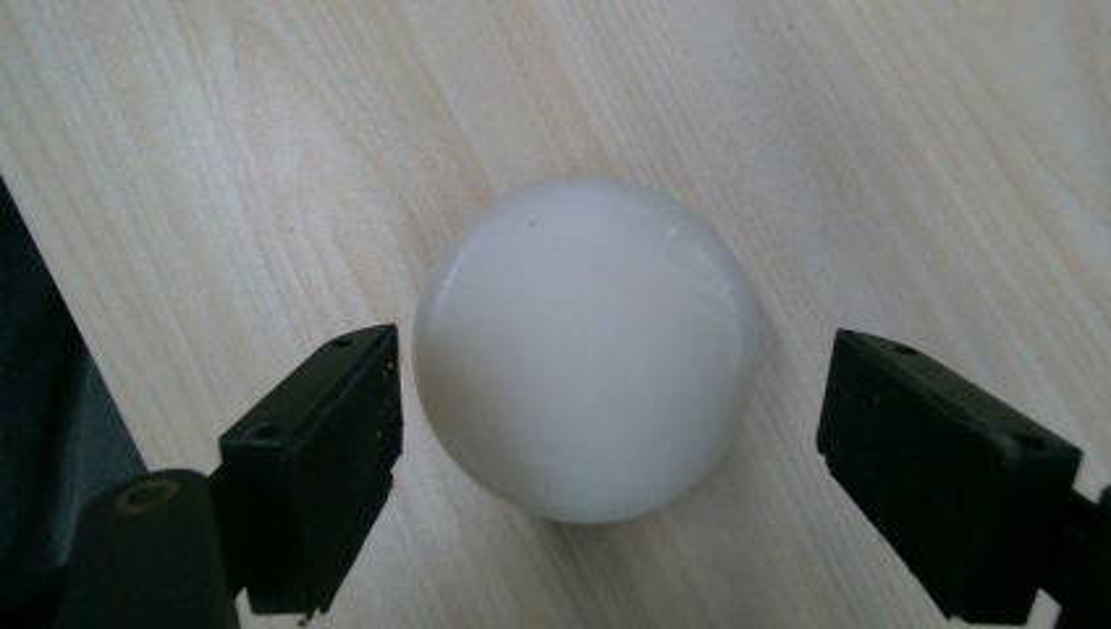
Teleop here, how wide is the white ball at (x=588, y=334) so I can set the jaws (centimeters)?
6.3
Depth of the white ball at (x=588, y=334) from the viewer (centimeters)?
10.3
